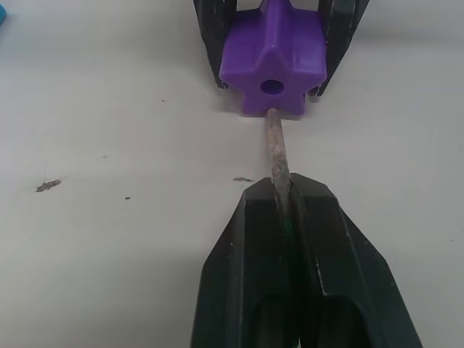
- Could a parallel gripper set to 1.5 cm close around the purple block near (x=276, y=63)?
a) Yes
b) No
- b) No
